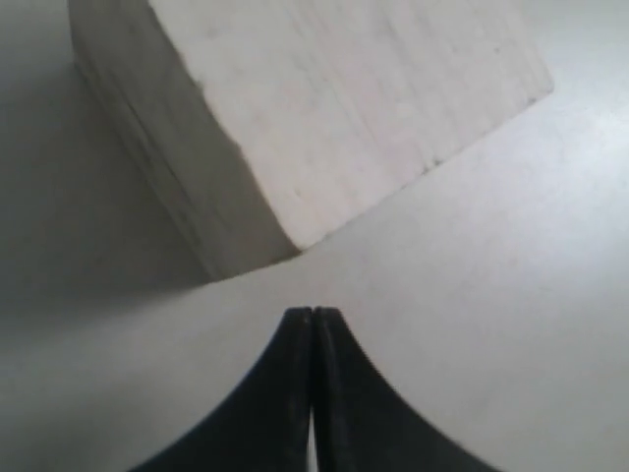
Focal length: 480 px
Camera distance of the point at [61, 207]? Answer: 5.4 inches.
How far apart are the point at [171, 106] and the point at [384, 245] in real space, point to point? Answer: 4.0 inches.
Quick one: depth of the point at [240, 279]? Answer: 6.0 inches.
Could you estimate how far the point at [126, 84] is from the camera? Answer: 4.3 inches.
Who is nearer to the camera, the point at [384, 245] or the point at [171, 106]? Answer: The point at [171, 106].
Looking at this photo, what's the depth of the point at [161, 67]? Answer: 3.3 inches.
